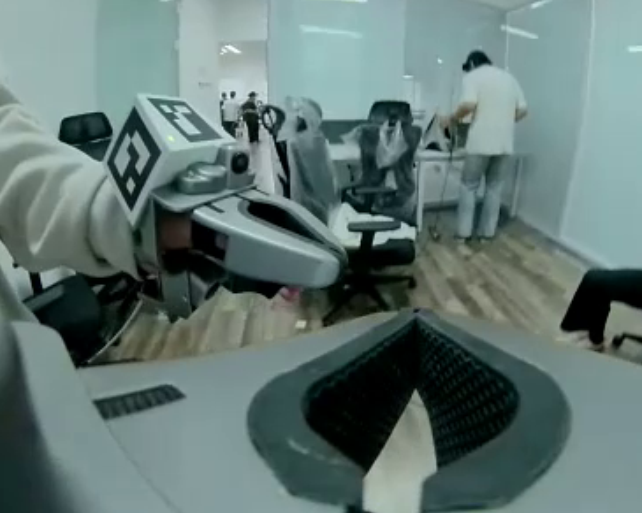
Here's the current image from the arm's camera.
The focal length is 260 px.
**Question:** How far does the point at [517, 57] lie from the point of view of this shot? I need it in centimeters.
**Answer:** About 160.2 cm

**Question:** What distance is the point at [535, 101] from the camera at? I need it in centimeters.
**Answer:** About 158.3 cm

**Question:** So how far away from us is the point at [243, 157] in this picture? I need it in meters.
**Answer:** About 0.221 m

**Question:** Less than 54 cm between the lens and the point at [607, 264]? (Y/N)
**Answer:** N

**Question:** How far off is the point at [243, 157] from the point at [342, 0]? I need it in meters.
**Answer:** About 2.680 m

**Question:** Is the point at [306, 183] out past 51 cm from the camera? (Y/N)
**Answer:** Y

